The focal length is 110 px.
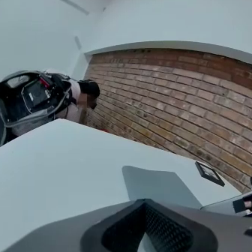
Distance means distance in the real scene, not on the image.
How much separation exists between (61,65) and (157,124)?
175.3cm

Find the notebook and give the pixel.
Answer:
(159, 183)

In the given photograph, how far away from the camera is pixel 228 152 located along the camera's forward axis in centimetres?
47.4

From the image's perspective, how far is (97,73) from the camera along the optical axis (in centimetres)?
154.9

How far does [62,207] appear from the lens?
0.119 metres

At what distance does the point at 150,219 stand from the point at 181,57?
981 millimetres

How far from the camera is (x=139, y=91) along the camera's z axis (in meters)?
0.979

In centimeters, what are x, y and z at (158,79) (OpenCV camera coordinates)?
(25.2, -37.5, 86.3)

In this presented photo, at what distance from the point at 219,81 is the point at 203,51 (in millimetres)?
234

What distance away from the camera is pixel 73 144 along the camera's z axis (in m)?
0.286

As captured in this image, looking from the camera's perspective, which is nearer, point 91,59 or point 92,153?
point 92,153

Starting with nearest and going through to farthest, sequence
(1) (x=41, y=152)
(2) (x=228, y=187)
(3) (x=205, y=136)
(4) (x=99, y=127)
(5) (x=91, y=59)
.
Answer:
(1) (x=41, y=152) < (2) (x=228, y=187) < (3) (x=205, y=136) < (4) (x=99, y=127) < (5) (x=91, y=59)

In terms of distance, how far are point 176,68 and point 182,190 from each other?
839 millimetres

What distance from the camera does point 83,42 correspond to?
1.644 meters

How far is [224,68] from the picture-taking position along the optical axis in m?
0.532

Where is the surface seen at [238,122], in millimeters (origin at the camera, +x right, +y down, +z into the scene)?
(620, -39, 459)

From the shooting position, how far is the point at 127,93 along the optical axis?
1077 mm

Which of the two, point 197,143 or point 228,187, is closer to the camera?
point 228,187
